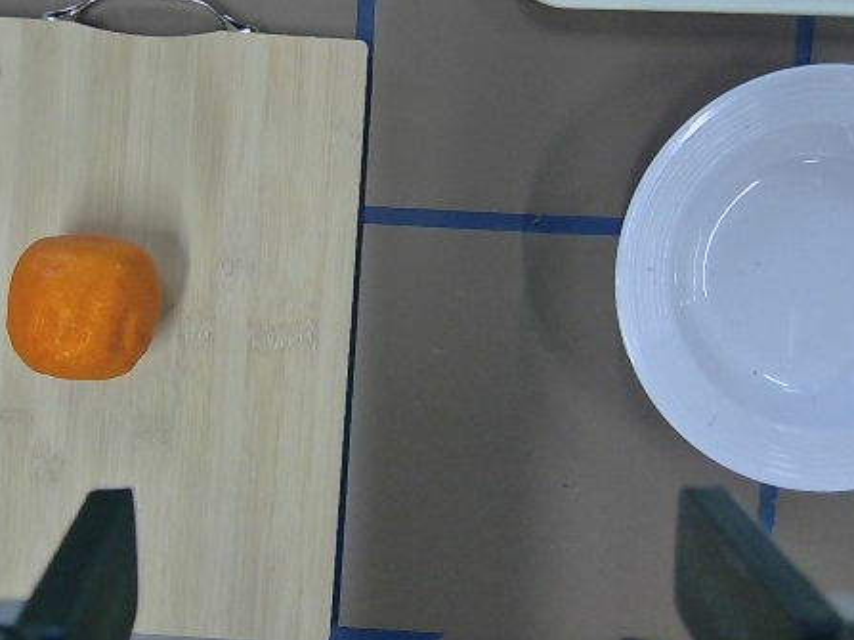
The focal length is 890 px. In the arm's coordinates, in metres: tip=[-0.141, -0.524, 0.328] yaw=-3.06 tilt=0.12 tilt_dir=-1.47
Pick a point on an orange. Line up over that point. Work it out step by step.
Orange: at (85, 297)
Where the gripper would land: (355, 306)
Error right in the picture ≈ -0.129 m
Error up in the picture ≈ 0.016 m
Picture right, in the arm's axes = (cos(yaw), sin(yaw)) = (cos(-3.06), sin(-3.06)) = (-0.997, -0.082)
Picture up, in the arm's axes = (-sin(yaw), cos(yaw)) = (0.082, -0.997)
Move = error right × picture right + error up × picture up = -0.129 × (-0.997, -0.082) + 0.016 × (0.082, -0.997) = (0.130, -0.005) m
Goal = tip + move = (-0.141, -0.524) + (0.130, -0.005) = (-0.011, -0.529) m
Distance to move = √(0.130² + (-0.005)²) = 0.130 m
Lined up already (within 0.02 m)? 0.130 ≥ 0.02, so no
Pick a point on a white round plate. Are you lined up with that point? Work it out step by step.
White round plate: at (772, 277)
Where the gripper would land: (355, 306)
Error right in the picture ≈ 0.228 m
Error up in the picture ≈ 0.012 m
Picture right, in the arm's axes = (cos(yaw), sin(yaw)) = (cos(-3.06), sin(-3.06)) = (-0.997, -0.082)
Picture up, in the arm's axes = (-sin(yaw), cos(yaw)) = (0.082, -0.997)
Move = error right × picture right + error up × picture up = 0.228 × (-0.997, -0.082) + 0.012 × (0.082, -0.997) = (-0.226, -0.031) m
Goal = tip + move = (-0.141, -0.524) + (-0.226, -0.031) = (-0.367, -0.555) m
Distance to move = √((-0.226)² + (-0.031)²) = 0.228 m
Lined up (within 0.02 m)? 0.228 ≥ 0.02, so no
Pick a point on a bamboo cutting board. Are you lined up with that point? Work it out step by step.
Bamboo cutting board: at (209, 149)
Where the gripper would land: (355, 306)
Error right in the picture ≈ -0.079 m
Error up in the picture ≈ 0.089 m
Picture right, in the arm's axes = (cos(yaw), sin(yaw)) = (cos(-3.06), sin(-3.06)) = (-0.997, -0.082)
Picture up, in the arm's axes = (-sin(yaw), cos(yaw)) = (0.082, -0.997)
Move = error right × picture right + error up × picture up = -0.079 × (-0.997, -0.082) + 0.089 × (0.082, -0.997) = (0.086, -0.082) m
Goal = tip + move = (-0.141, -0.524) + (0.086, -0.082) = (-0.055, -0.606) m
Distance to move = √(0.086² + (-0.082)²) = 0.119 m
Lined up (within 0.02 m)? 0.119 ≥ 0.02, so no
